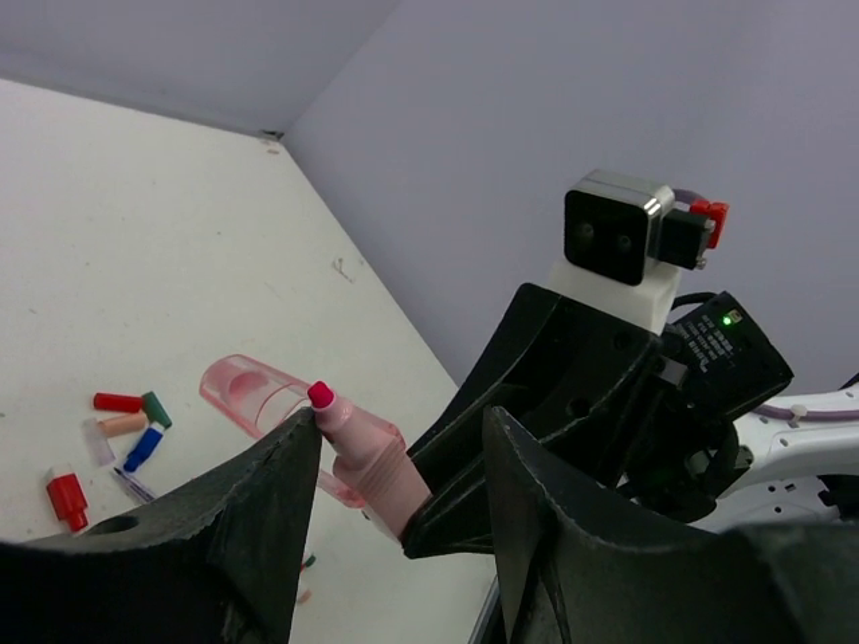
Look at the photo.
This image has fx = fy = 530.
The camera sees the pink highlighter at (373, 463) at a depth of 0.146 m.
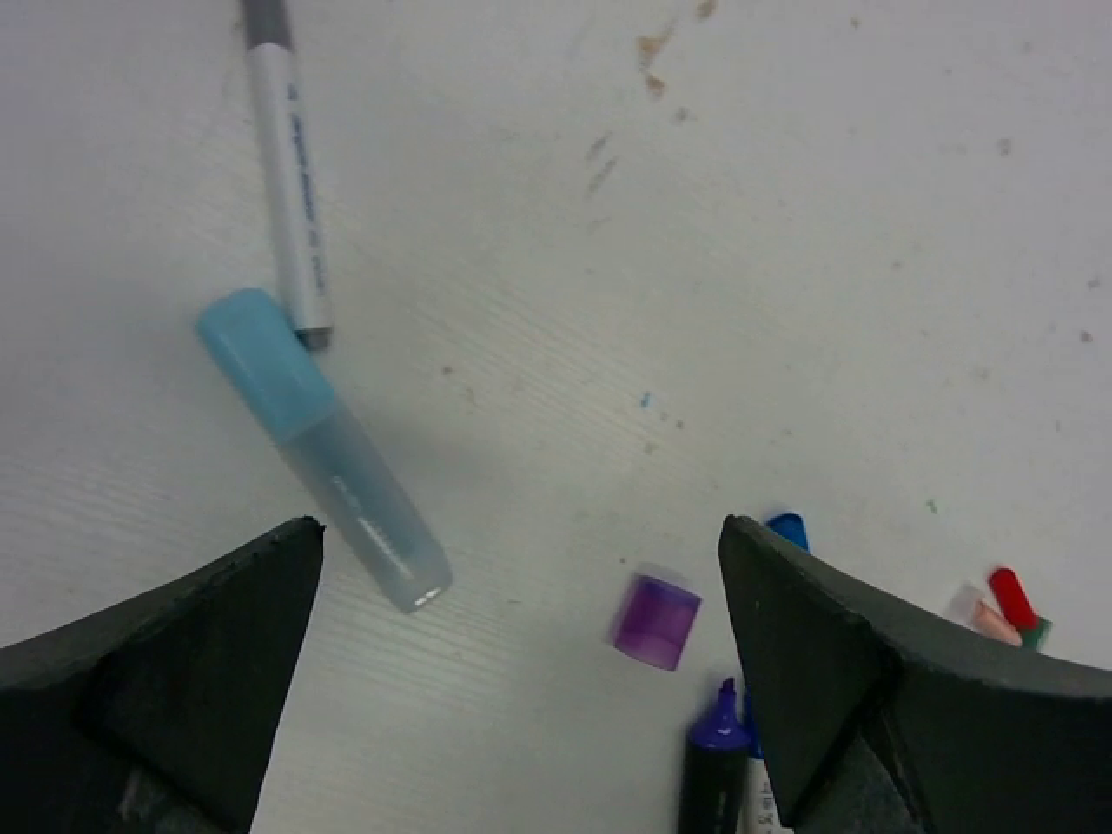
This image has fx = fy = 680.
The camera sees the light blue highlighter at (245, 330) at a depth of 0.200 m.
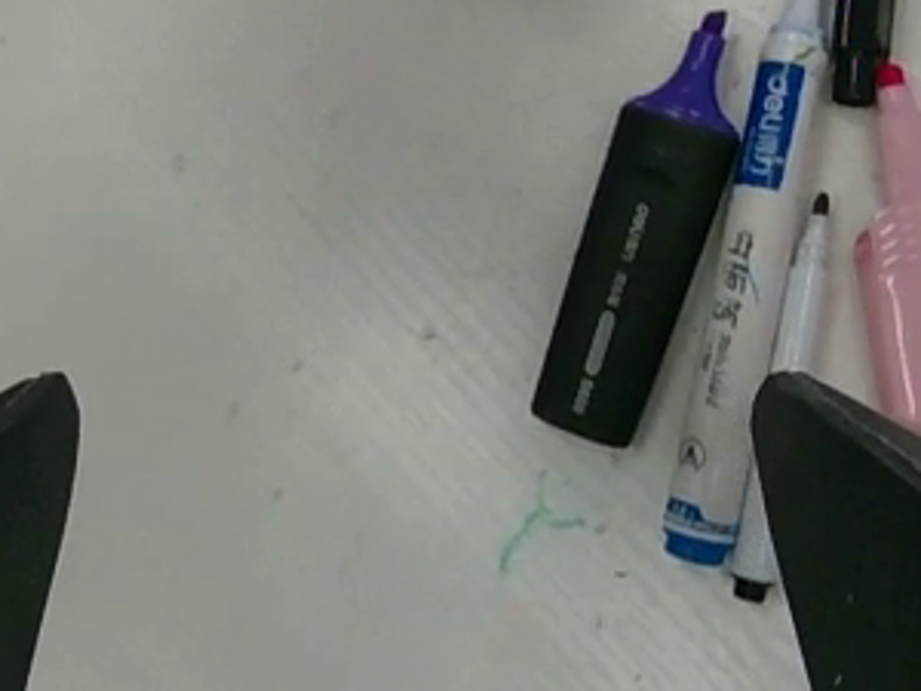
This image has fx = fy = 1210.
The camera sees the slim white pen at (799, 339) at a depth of 0.256 m.
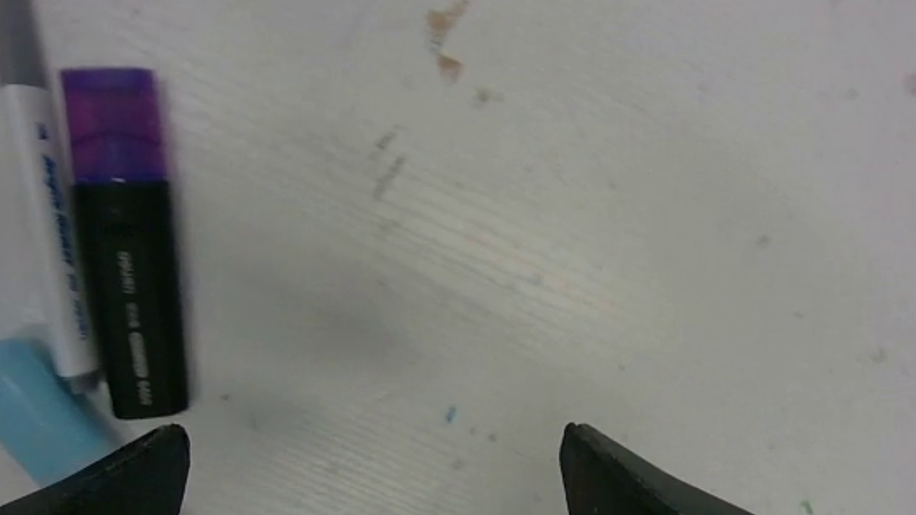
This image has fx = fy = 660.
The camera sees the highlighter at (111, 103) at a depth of 0.185 m.
